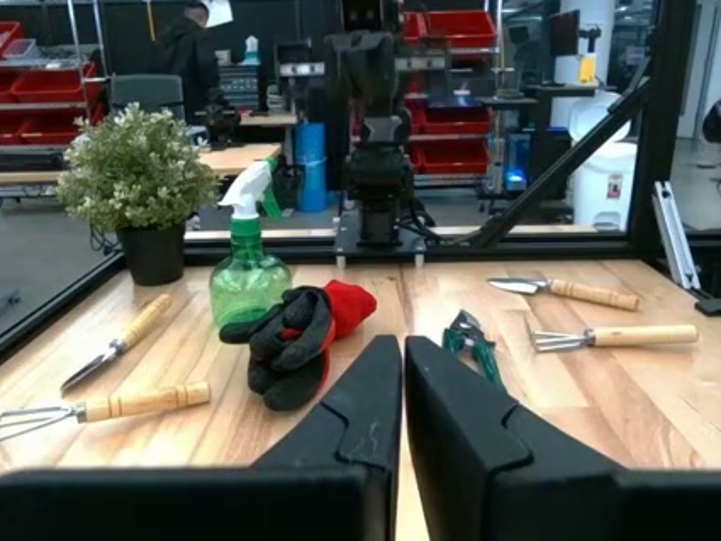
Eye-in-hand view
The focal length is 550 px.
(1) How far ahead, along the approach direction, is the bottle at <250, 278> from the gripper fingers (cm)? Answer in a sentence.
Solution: Only counting the approach direction, the bottle at <250, 278> is forward of the fingertip plane by 38.9 centimetres.
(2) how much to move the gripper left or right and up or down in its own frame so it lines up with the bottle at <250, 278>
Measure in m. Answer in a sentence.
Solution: The sideways and vertical offset from the gripper's axis to the bottle at <250, 278> is 0.110 metres to the left and 0.130 metres down.
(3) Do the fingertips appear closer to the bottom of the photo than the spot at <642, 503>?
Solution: No.
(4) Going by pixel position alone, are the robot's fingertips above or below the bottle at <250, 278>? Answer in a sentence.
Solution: The robot's fingertips appear below the bottle at <250, 278> in the photo.
